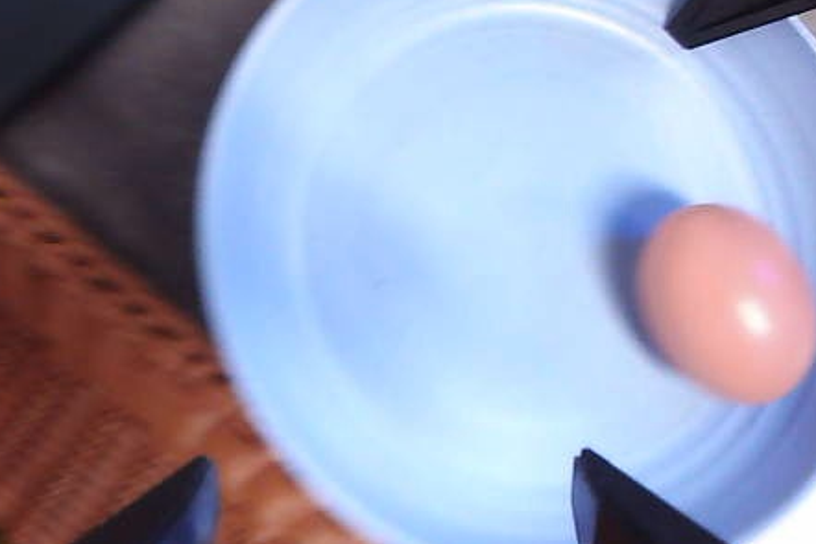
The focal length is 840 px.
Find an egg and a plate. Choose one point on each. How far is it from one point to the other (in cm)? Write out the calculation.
Egg: at (726, 303), depth ≈ 23.6 cm
Plate: at (440, 201), depth ≈ 26.9 cm
Difference across the image ≈ 8.5 cm
Depth difference = 26.9 - 23.6 = 3.3 cm
Straight-line distance = √(difference across the image² + depth difference²) = √(8.5² + 3.3²) = 9.1 cm
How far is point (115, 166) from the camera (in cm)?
32.2
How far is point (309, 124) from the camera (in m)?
0.262
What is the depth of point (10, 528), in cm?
28.6
